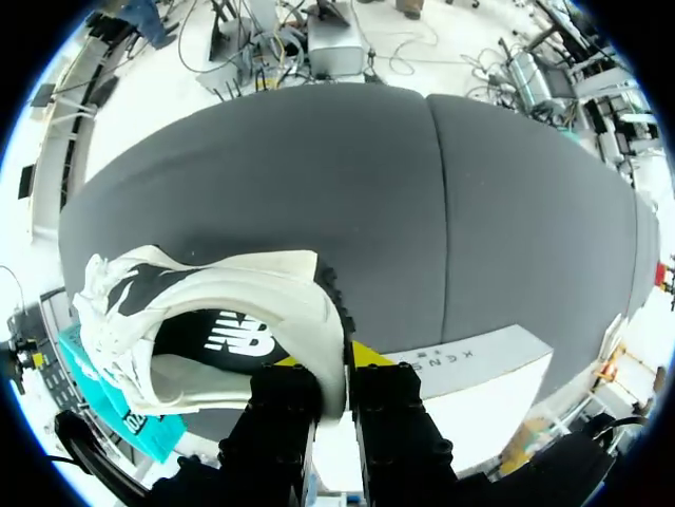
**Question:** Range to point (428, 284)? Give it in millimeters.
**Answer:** Approx. 282 millimeters.

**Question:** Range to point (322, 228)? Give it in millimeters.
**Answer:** Approx. 276 millimeters.

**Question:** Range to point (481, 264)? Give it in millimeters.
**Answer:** Approx. 275 millimeters.

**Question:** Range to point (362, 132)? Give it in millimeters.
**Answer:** Approx. 255 millimeters.

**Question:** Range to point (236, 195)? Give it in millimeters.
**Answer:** Approx. 272 millimeters.

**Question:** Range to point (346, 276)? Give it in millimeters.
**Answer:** Approx. 284 millimeters.

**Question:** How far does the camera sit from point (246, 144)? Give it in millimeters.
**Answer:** Approx. 260 millimeters.

